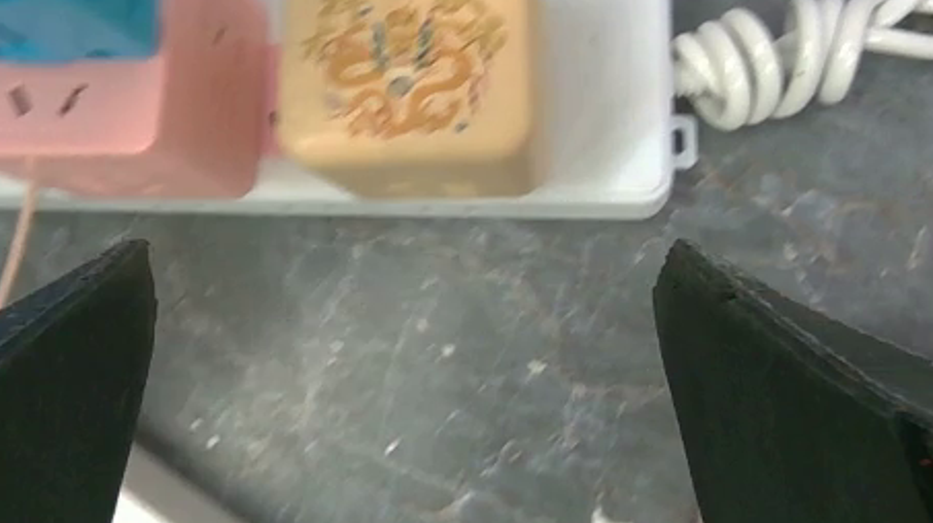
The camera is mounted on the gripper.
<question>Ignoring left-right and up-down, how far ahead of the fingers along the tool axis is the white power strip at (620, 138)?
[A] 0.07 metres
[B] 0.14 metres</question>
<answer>A</answer>
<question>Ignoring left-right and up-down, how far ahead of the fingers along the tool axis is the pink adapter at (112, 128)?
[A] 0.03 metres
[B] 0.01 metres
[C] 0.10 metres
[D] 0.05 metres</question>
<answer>D</answer>
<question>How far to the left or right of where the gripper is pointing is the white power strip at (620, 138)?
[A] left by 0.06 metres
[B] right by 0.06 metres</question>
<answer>B</answer>
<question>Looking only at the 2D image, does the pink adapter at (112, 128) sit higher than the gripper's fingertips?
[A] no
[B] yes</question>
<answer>B</answer>
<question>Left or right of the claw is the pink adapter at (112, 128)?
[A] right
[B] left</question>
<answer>B</answer>
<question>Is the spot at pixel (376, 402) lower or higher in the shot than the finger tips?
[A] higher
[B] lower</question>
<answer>B</answer>
